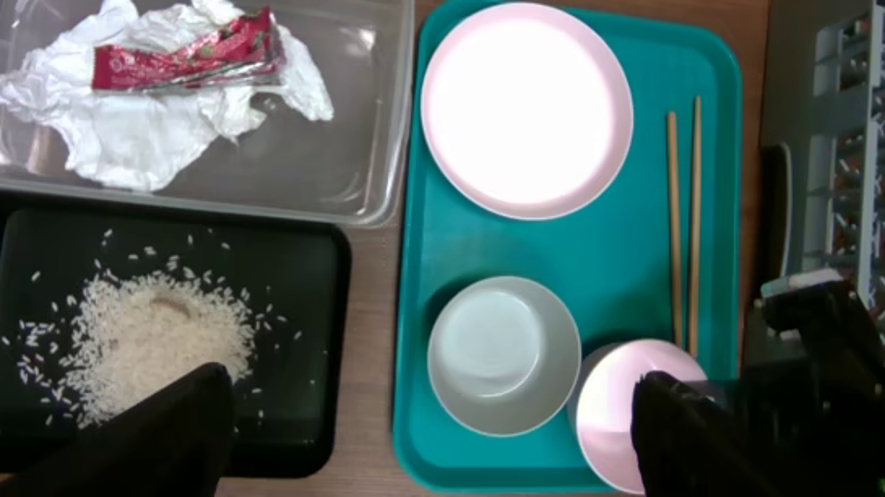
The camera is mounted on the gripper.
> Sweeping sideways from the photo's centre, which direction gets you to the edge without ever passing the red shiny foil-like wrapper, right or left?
Right.
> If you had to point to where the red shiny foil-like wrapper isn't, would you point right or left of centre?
Right.
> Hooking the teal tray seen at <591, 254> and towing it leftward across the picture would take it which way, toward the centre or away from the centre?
Toward the centre.
